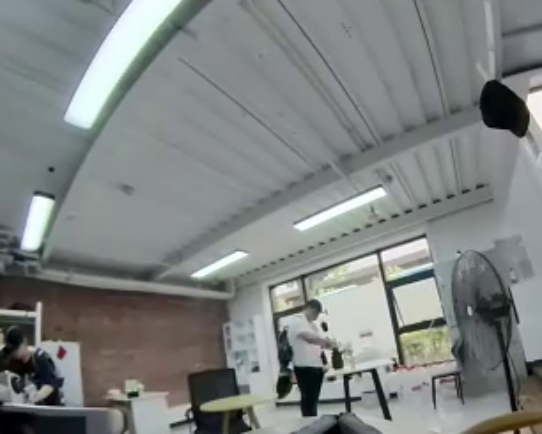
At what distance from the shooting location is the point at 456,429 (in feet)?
4.948

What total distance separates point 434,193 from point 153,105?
3641 millimetres

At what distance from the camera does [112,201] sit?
3164 mm

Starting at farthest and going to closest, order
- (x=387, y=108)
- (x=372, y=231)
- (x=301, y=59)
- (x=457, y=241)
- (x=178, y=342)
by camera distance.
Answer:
(x=178, y=342)
(x=372, y=231)
(x=457, y=241)
(x=387, y=108)
(x=301, y=59)

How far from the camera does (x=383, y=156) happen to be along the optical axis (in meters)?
2.585

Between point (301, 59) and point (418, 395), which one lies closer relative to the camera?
point (301, 59)

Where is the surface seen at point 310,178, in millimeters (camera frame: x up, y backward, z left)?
(452, -3112, -442)

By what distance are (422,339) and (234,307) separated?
3903 millimetres

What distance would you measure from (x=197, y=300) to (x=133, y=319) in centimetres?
146.6

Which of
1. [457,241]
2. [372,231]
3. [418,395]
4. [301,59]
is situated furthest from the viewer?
[372,231]

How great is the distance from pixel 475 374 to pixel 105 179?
4.791 m

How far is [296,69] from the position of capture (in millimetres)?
2009

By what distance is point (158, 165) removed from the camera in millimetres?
2785

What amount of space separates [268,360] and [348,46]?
4.676 m

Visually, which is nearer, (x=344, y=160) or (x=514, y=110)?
(x=514, y=110)

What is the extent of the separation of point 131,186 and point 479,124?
140.72 inches

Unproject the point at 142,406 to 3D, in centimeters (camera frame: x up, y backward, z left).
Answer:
(-221.4, -278.8, 174.9)

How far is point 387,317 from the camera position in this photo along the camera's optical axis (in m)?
3.948

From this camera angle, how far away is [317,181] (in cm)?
301.9

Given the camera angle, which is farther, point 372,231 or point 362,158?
point 372,231

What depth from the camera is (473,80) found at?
6.257 ft

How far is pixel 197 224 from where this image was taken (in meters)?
3.864

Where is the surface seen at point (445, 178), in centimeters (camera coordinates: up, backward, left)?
(64.3, -321.9, -230.6)
